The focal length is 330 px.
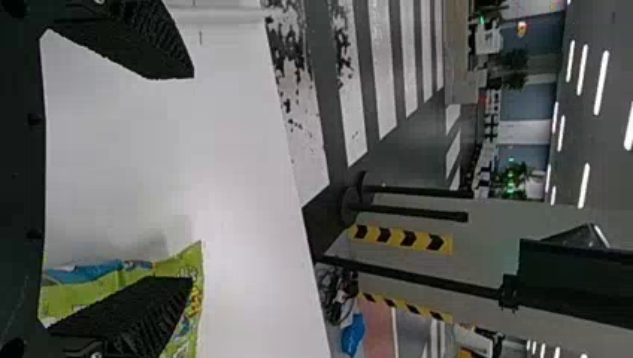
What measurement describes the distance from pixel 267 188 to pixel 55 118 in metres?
0.31

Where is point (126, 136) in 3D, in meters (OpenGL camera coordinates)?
(-0.206, 0.045, -0.348)

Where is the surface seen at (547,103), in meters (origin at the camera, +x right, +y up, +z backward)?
(8.800, 2.828, -12.247)

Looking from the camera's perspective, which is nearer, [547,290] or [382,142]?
[547,290]

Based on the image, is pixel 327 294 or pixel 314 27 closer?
pixel 314 27

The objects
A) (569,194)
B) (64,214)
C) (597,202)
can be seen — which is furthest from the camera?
(569,194)

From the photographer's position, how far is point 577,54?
9084mm

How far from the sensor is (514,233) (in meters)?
2.27

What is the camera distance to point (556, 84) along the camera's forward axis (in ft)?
39.13

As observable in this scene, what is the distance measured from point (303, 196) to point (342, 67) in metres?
1.03

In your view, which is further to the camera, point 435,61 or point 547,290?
point 435,61

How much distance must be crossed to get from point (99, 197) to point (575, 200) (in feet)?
31.24

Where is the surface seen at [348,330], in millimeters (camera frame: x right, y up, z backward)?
(262, -1254, -2640)

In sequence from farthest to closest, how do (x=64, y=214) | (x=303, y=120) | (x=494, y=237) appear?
1. (x=494, y=237)
2. (x=303, y=120)
3. (x=64, y=214)

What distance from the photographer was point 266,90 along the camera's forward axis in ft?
1.76

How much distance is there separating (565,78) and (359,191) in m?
11.59

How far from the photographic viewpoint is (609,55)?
6179mm

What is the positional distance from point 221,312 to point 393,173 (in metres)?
3.33

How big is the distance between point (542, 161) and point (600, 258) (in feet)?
45.91

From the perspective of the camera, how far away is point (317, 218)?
7.319 ft

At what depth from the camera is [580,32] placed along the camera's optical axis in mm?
8991

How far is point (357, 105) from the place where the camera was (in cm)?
267.3

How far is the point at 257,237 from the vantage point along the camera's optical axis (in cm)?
54.0
